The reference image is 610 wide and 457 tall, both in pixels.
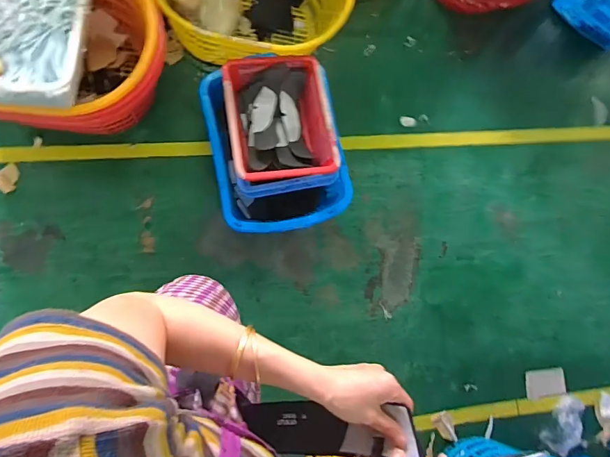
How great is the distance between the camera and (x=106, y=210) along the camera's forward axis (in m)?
1.27

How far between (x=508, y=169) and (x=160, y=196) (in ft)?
4.34

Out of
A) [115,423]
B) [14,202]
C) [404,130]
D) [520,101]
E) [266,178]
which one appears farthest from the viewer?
[520,101]

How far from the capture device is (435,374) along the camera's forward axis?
1.51 meters

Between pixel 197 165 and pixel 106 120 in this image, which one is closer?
pixel 106 120

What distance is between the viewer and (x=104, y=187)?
4.179 feet

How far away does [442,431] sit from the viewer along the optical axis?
1.50m

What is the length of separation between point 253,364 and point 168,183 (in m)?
1.07

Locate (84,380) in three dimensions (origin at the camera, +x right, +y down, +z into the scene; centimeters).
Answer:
(-9.8, 6.7, 16.8)

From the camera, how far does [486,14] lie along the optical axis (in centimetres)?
161.2

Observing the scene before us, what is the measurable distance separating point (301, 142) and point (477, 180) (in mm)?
819

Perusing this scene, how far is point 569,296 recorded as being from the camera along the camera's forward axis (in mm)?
1693

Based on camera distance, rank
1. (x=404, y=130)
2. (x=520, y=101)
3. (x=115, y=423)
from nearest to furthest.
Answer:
(x=115, y=423), (x=404, y=130), (x=520, y=101)

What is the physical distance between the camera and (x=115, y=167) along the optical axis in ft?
4.21

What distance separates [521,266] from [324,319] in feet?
2.77

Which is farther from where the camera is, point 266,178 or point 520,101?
point 520,101

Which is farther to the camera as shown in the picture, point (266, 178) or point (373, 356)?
point (373, 356)

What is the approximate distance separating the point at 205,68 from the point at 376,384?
1.34 m

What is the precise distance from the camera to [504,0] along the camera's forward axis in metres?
1.50

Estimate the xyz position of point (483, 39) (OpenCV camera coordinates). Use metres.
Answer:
(0.716, -0.768, 1.659)

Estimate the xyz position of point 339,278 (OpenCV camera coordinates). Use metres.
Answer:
(0.120, 0.183, 1.449)

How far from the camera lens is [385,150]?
144.8cm

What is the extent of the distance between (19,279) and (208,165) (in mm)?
715
